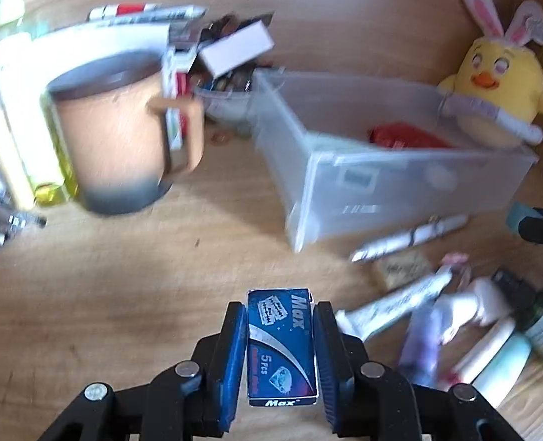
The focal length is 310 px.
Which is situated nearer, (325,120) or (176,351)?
(176,351)

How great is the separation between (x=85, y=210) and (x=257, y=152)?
0.18 m

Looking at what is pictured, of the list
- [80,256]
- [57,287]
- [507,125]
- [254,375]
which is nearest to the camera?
[254,375]

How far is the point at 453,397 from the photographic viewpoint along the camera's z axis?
5.7cm

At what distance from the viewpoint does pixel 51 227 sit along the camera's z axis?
8.54 inches

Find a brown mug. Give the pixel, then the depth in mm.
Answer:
[116, 137], 180 mm

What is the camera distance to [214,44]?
27.5 centimetres

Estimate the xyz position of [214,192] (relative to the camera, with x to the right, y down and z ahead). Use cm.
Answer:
(-4.8, -2.4, 25.8)

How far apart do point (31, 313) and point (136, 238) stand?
10.1 centimetres

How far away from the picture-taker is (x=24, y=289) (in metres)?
0.17

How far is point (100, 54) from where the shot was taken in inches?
7.69

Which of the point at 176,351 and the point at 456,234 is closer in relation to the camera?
the point at 176,351

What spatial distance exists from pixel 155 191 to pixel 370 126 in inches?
10.03

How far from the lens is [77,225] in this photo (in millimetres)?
221

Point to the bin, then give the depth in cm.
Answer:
(381, 182), 19.1 cm

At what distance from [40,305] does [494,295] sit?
31.8cm

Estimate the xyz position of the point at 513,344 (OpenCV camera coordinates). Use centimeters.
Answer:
(16.0, 8.0, 14.4)

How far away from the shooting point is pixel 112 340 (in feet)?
0.51

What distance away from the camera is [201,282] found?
0.19 meters
